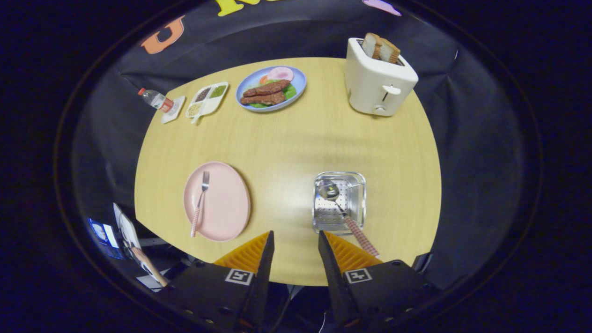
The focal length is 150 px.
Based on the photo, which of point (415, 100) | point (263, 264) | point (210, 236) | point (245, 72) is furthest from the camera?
point (245, 72)

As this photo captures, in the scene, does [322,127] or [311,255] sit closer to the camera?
[311,255]

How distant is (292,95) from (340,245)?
0.381 meters

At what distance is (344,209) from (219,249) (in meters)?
0.325

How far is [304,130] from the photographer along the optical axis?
33.9 centimetres

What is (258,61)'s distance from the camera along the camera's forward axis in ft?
1.634

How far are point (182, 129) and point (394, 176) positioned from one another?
650 millimetres

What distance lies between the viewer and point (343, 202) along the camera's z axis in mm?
281

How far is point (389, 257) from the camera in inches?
8.86

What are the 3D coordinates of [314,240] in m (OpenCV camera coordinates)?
(0.037, 0.172, 0.270)

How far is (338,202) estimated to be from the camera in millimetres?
282

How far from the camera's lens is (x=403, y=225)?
243mm

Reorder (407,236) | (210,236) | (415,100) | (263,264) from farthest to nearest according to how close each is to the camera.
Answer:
(415,100) → (210,236) → (407,236) → (263,264)

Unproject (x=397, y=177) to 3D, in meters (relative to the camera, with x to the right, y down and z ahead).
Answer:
(0.224, 0.026, 0.277)

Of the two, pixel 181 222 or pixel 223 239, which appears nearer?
pixel 223 239

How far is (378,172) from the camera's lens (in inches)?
11.35

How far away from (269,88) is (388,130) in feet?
1.060

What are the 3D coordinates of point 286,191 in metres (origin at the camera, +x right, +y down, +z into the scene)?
(-0.020, 0.060, 0.307)

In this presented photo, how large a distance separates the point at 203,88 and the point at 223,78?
0.282 feet

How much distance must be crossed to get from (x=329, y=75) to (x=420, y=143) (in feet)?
1.129

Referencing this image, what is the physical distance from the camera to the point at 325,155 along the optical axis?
0.316 meters

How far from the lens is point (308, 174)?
0.310m

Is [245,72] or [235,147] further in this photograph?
[245,72]
